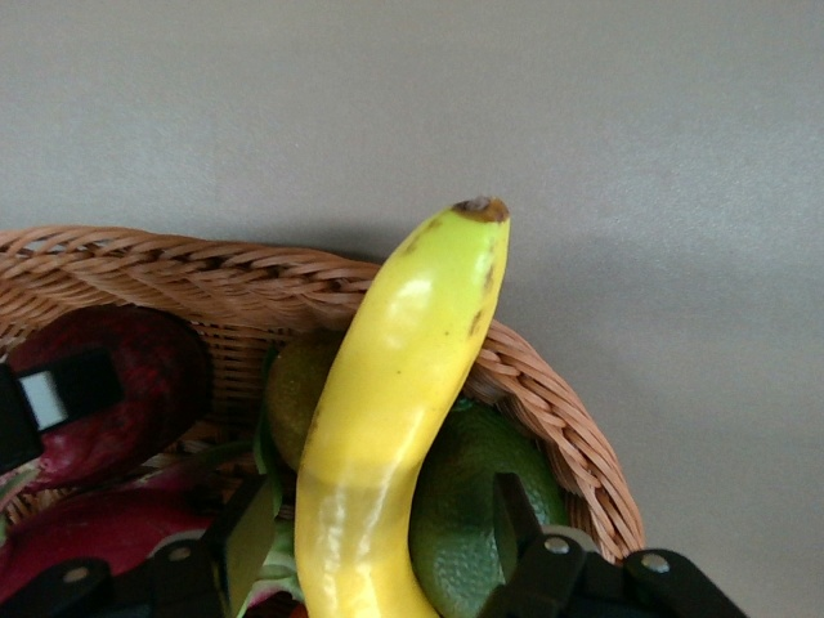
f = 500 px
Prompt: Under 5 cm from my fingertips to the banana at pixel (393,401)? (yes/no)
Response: yes

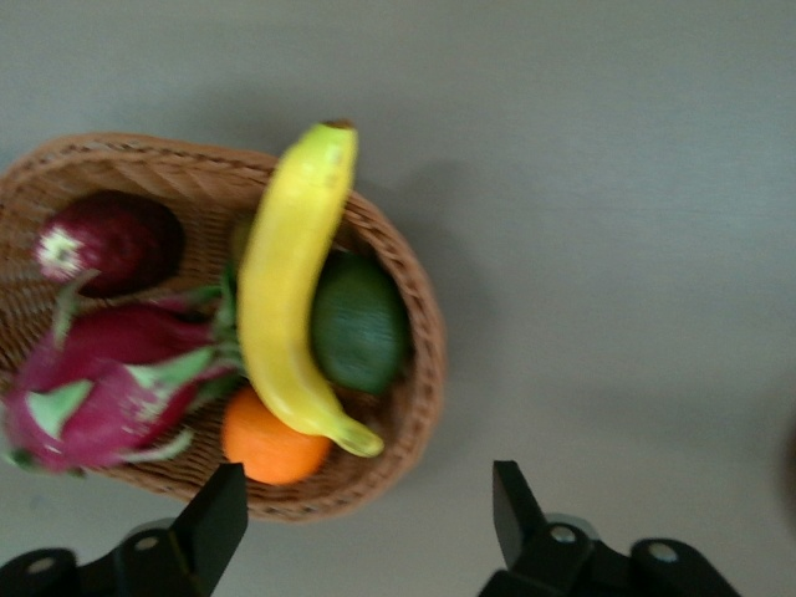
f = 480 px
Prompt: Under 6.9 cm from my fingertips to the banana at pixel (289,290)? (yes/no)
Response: no

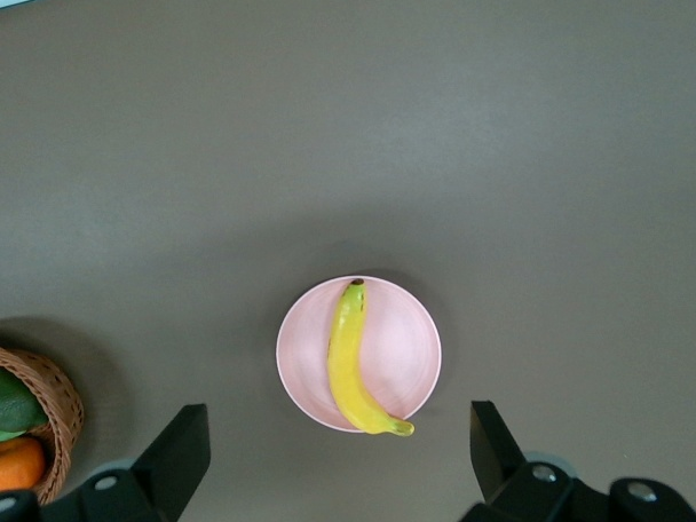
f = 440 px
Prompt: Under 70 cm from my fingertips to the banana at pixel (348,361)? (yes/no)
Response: yes

